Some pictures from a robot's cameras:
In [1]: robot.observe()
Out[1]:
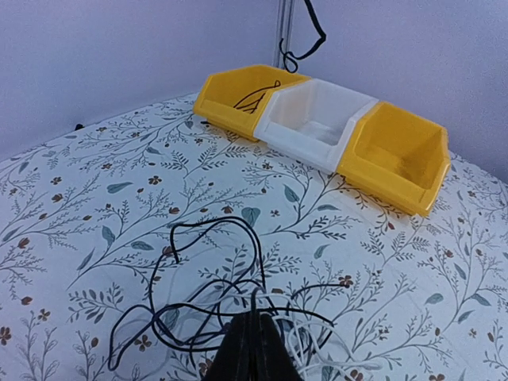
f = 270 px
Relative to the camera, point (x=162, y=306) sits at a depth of 19 cm.
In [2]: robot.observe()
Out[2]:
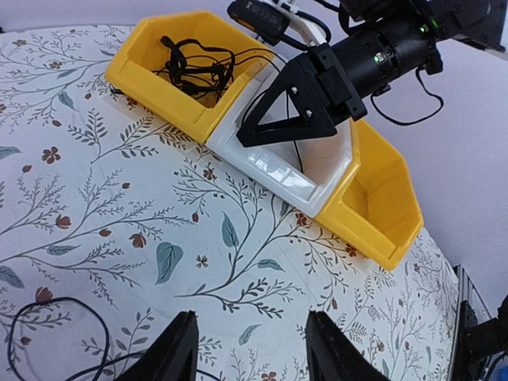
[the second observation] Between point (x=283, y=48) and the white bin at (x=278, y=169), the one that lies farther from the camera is point (x=283, y=48).
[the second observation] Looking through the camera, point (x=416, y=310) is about 29 cm away.
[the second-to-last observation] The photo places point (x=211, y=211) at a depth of 28 cm.
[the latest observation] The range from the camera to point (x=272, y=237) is 24 cm.
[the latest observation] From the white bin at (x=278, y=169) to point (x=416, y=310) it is 28 cm.
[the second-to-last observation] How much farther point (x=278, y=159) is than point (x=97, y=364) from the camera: 23 cm.
